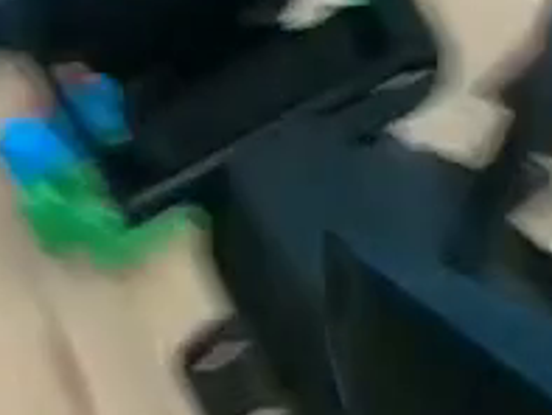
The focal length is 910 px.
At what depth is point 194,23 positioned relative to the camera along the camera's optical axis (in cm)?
20.2

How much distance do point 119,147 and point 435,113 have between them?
0.33 m

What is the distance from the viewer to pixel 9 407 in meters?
0.48

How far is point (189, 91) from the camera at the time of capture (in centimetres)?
20.2

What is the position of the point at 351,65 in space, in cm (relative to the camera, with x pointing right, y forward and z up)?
(1.5, 20.2, 3.1)

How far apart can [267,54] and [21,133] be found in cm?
34.2

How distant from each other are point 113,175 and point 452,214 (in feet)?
0.23

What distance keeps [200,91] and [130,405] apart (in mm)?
297

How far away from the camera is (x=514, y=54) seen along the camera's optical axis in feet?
1.68

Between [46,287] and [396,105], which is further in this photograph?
[46,287]

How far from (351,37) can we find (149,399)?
304 millimetres

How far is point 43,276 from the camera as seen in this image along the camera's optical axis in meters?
0.52

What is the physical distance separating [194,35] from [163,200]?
0.04m

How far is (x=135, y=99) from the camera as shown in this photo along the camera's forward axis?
204 millimetres

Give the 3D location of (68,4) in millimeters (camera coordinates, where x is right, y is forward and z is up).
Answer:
(-43, 184, 42)

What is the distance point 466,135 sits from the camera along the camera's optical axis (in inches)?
19.63

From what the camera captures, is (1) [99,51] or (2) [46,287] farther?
(2) [46,287]

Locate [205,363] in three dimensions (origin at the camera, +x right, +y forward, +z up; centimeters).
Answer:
(-2.9, 37.3, -6.1)

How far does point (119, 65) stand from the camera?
0.20m

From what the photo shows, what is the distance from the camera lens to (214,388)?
0.36 meters
